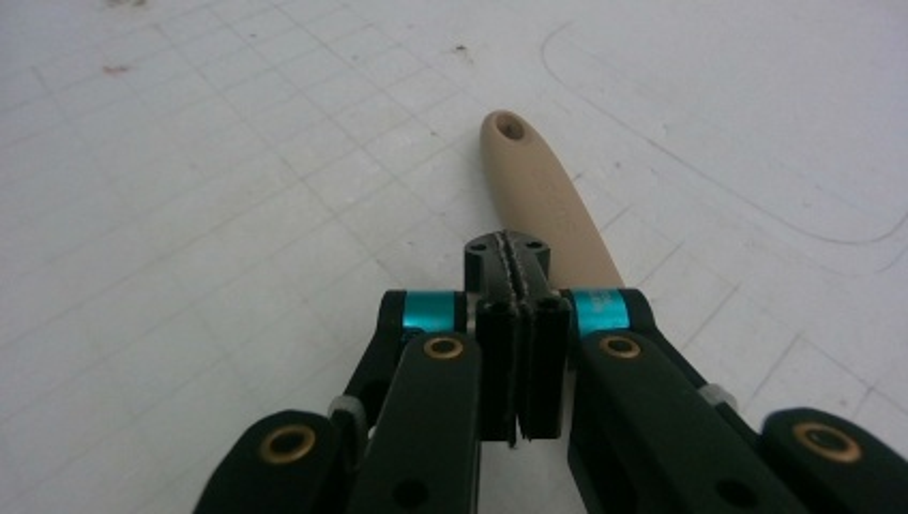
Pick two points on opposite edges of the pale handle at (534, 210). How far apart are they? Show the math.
Real span ≈ 2.1 cm
Opposite edges: (507, 226), (574, 189)
Apparent span = √((574 - 507)² + (226 - 189)²) = 77 px
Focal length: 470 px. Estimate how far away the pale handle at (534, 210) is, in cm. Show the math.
Depth = focal length × real span / apparent span = 470 × 2.1 / 77 = 12.8 cm
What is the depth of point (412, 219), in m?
0.145
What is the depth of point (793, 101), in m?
0.181
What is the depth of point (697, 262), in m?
0.139
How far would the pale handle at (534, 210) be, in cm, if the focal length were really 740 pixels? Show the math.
Depth = focal length × real span / apparent span = 740 × 2.1 / 77 = 20.2 cm
